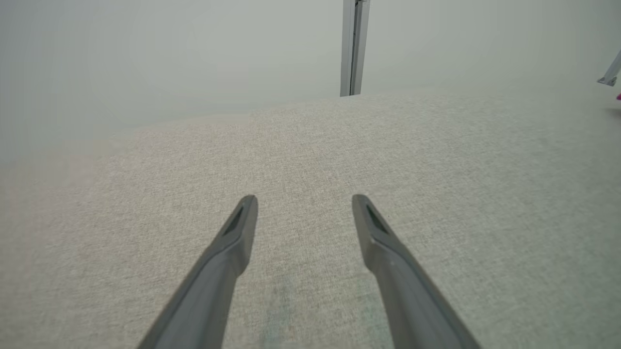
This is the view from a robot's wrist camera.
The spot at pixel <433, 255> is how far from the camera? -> Roughly 14.7 cm
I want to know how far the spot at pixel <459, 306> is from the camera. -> Roughly 12.6 cm
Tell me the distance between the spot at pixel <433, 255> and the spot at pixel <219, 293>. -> Roughly 13.1 cm
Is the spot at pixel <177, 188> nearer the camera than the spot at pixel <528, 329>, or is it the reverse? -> The spot at pixel <528, 329>
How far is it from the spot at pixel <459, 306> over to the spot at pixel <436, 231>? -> Roughly 4.9 cm
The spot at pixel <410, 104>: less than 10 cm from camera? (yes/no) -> No
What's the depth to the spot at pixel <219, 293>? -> Roughly 6.8 cm
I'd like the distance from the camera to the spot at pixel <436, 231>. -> Roughly 16.0 cm
